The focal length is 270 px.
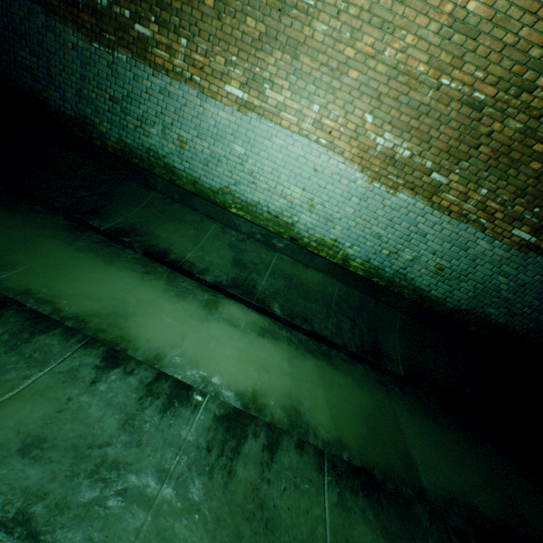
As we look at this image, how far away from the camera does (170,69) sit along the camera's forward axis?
4.24 metres

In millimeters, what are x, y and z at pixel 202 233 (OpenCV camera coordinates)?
(-1225, -669, 4809)

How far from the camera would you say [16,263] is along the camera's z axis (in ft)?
10.1

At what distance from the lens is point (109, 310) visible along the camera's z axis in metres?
3.08

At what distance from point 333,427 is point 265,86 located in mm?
4695

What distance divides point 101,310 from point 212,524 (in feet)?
7.62

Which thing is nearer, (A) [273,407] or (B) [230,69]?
(A) [273,407]

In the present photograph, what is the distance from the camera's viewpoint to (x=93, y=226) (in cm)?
406

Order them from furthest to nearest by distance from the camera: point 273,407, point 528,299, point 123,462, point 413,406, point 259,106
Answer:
1. point 528,299
2. point 259,106
3. point 413,406
4. point 273,407
5. point 123,462

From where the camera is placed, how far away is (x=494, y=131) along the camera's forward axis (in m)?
3.64

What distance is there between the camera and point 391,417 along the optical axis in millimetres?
3502

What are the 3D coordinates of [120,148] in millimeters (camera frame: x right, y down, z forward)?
(-2767, -2253, 4988)

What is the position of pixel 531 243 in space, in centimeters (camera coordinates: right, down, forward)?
(409, -45, 427)

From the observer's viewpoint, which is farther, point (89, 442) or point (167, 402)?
point (167, 402)

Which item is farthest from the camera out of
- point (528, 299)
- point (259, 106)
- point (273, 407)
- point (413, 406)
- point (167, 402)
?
point (528, 299)

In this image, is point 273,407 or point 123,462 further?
point 273,407

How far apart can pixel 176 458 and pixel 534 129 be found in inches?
213

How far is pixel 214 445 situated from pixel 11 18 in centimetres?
701

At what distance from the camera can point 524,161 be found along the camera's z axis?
12.3ft

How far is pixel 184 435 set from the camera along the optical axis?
2201mm

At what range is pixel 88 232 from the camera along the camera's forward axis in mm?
4039

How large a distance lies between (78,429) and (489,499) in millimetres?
4284

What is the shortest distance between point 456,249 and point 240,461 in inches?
178
